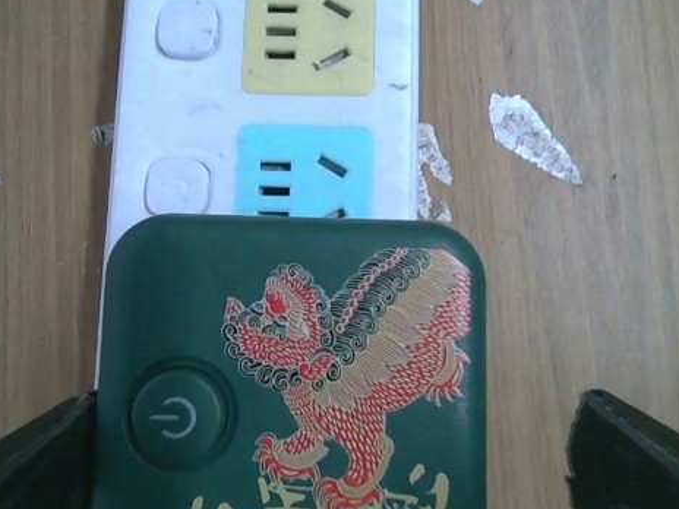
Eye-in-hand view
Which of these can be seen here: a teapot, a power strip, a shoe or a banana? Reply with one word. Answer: Strip
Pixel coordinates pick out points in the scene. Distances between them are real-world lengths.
Distance of point (316, 95) relative to point (650, 103)? Answer: Approx. 108 mm
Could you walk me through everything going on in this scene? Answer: A dark green box decorated with a red and gold mythical beast lies over part of a white power strip on a wood-grain surface. The strip has a yellow socket panel and a blue one, each with a white button beside it. Pale, torn-looking scraps are stuck to the surface nearby, and dark gripper tips show at the lower left and right edges.
The point at (294, 395) or point (59, 98): which one is nearer the camera? Answer: The point at (294, 395)
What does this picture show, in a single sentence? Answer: It shows a dark green object with a colourful beast design and a power symbol, lying across a white power strip on a wood-grain surface.
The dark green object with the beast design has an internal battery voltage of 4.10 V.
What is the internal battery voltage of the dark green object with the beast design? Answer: Its internal battery voltage is 4.10 V.
Estimate how far point (69, 424) lies from the point at (294, 395) in the physical scene. Answer: Approx. 32 mm
